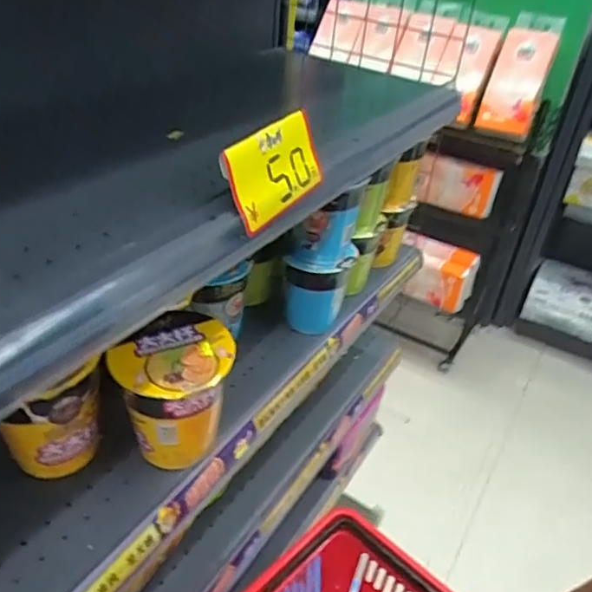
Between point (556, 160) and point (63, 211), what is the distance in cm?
167.5

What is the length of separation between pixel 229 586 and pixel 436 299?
1.29 m

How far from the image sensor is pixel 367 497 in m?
1.89

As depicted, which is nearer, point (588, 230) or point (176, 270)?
point (176, 270)

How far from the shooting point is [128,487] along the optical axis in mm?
586

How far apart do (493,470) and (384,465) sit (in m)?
0.43

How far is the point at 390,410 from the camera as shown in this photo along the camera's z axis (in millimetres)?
1919

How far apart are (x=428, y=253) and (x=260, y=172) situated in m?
1.53

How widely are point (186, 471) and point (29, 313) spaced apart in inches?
11.58

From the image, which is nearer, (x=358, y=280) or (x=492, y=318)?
(x=358, y=280)

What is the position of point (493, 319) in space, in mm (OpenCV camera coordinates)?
(798, 95, 2250)

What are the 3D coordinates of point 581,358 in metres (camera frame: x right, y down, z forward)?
(1.088, 0.238, 2.116)

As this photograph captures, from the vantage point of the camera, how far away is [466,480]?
199.4 cm

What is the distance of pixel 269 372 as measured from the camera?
74.6 centimetres

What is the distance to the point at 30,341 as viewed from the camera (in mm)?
358

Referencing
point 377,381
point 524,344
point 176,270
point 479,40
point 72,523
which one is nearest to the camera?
point 176,270

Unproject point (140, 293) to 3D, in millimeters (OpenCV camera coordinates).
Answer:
(-112, -2, 409)

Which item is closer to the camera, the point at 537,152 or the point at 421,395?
the point at 537,152

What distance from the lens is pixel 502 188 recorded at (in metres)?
1.79

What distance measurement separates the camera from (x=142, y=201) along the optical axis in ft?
1.55

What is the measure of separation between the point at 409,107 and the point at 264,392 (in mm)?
433

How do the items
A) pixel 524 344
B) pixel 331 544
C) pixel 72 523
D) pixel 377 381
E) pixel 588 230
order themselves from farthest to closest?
pixel 524 344
pixel 588 230
pixel 377 381
pixel 331 544
pixel 72 523

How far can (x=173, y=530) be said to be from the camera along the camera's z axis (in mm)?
577
